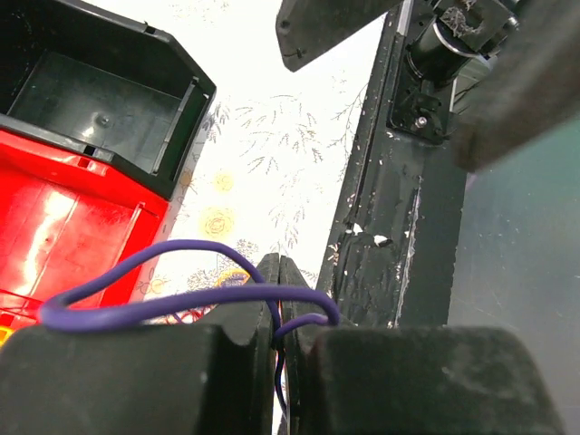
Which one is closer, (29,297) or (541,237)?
(29,297)

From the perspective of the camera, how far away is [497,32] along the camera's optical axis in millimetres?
309

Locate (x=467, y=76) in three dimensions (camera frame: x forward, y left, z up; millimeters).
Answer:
(440, -230, 180)

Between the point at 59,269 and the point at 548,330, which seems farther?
the point at 548,330

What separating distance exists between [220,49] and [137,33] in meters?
0.113

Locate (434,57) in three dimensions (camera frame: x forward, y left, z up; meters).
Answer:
(0.382, -0.164, 0.177)

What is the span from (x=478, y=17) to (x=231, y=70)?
237 millimetres

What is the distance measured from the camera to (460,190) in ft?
1.311

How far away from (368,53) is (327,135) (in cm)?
12.4

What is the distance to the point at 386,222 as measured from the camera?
376mm

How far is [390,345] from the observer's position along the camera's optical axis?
3.3 centimetres

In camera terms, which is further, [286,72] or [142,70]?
[286,72]

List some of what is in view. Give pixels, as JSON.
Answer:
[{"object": "thin purple strand", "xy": [182, 298]}]

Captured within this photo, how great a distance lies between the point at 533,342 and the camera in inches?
14.81

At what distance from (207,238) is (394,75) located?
0.947 feet

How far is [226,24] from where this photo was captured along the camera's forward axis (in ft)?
1.268

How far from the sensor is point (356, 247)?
36.4 cm

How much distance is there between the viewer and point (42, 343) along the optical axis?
33 millimetres
